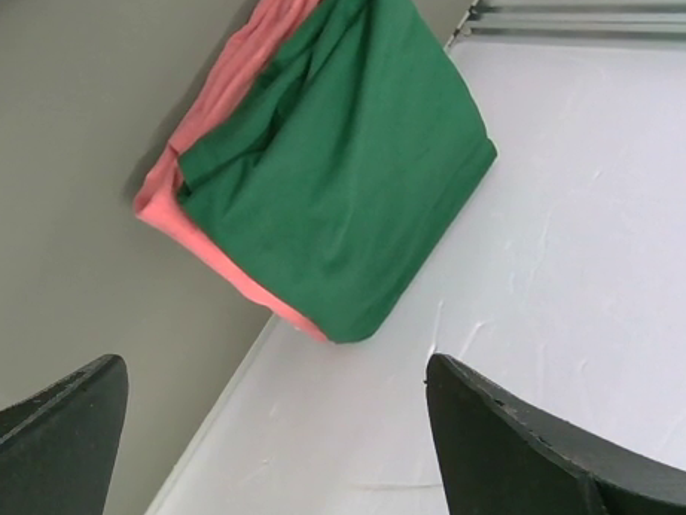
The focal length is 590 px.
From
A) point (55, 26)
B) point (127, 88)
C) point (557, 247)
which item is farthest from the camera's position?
point (557, 247)

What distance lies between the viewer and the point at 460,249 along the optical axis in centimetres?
50.8

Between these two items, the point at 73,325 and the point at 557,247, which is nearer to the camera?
the point at 73,325

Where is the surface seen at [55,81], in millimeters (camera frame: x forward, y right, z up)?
(311, -158, 97)

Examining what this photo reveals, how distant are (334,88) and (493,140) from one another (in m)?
0.24

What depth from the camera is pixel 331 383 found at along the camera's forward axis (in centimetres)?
50.3

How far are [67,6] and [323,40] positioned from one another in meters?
0.14

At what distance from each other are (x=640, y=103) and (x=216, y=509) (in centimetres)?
48.7

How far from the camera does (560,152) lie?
50.6 centimetres

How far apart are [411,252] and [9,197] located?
11.85 inches

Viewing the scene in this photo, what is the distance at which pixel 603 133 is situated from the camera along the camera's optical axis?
0.49m

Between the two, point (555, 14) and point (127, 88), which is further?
point (555, 14)

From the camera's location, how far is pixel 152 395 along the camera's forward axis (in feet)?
1.38

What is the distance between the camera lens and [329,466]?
46.3 centimetres

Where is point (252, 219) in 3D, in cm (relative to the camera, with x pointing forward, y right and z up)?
(35.9, -5.6, 2.3)

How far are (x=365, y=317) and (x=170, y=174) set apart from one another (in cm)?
20.2

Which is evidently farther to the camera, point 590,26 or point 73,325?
point 590,26

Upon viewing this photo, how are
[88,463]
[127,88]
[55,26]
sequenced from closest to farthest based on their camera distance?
1. [88,463]
2. [55,26]
3. [127,88]

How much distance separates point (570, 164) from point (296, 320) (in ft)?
0.85

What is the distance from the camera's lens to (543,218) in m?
0.48

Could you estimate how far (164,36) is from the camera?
0.35 m

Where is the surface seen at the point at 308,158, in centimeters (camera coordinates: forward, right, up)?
(36.4, -2.2, 6.1)

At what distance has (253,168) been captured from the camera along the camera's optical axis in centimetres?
34.0
